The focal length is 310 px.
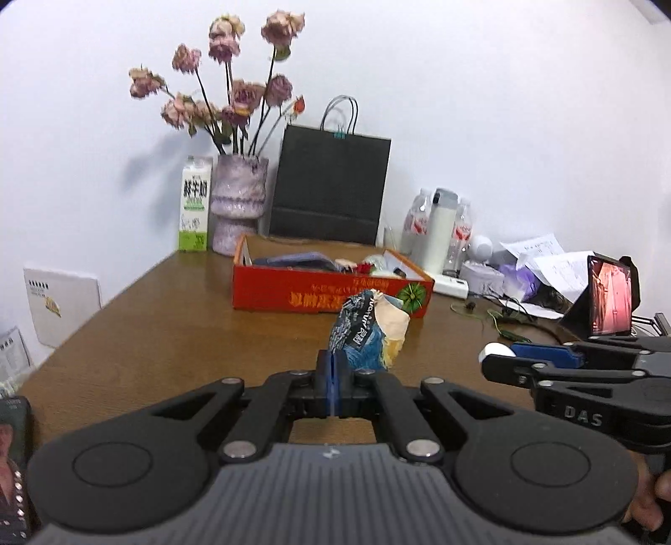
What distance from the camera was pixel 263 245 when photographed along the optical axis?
0.665 m

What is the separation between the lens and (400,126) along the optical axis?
2.537 ft

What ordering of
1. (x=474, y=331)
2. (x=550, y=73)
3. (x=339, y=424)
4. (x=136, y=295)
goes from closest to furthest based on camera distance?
(x=339, y=424) → (x=136, y=295) → (x=474, y=331) → (x=550, y=73)

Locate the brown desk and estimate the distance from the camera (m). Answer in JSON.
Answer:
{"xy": [167, 327], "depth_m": 0.380}

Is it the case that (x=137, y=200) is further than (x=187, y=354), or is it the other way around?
(x=137, y=200)

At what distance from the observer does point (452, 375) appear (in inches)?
14.81

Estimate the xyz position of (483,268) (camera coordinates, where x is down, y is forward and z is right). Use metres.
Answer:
(-0.030, 0.735, 0.384)

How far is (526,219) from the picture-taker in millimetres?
896

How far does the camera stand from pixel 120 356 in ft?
0.973

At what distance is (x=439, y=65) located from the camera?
71.5 cm

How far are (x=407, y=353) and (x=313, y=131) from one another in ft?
1.764

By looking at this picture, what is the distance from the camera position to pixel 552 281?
0.685 m

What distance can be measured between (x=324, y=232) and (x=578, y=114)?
3.512ft

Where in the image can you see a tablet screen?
(610,297)

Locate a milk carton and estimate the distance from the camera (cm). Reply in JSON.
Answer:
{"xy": [194, 206], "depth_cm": 69.5}

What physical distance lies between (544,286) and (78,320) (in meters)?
1.561

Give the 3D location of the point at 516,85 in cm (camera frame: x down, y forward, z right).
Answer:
(-63.5, 74.0, 59.4)

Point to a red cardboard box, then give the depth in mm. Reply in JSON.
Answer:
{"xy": [327, 293], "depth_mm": 482}

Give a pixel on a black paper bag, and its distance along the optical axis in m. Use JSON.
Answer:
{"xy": [331, 188], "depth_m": 0.712}

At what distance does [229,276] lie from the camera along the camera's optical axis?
1.969ft

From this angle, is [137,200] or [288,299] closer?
[288,299]

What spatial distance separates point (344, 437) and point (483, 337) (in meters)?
0.352

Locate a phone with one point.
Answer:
(13,461)
